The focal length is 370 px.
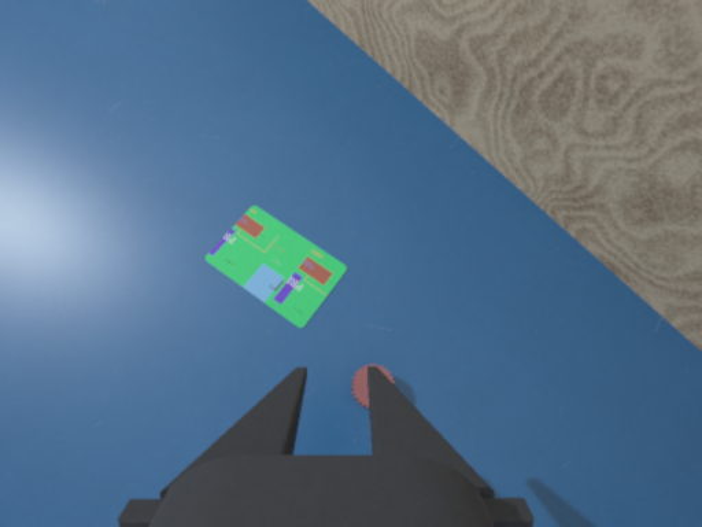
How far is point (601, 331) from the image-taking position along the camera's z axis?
0.257 meters

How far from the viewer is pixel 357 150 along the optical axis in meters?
0.301

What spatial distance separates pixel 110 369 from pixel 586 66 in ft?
1.083

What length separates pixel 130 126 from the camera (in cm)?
29.8

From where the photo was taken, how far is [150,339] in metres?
0.239

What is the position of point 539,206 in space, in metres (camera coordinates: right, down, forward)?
(0.148, -0.045, 0.291)

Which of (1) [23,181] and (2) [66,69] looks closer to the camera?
(1) [23,181]

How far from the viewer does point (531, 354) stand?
249mm

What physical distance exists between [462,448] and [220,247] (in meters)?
0.206

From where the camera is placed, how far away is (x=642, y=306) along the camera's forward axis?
0.870ft

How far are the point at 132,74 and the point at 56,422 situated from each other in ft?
0.896

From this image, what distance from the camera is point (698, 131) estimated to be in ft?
0.598

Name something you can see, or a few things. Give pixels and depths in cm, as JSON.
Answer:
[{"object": "card", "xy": [277, 265], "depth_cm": 26.1}]

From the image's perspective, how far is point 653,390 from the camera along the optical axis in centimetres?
24.4

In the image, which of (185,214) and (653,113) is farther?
(185,214)

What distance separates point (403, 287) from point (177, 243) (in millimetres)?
163

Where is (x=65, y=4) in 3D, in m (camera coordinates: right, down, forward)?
(-0.264, -0.239, 0.343)
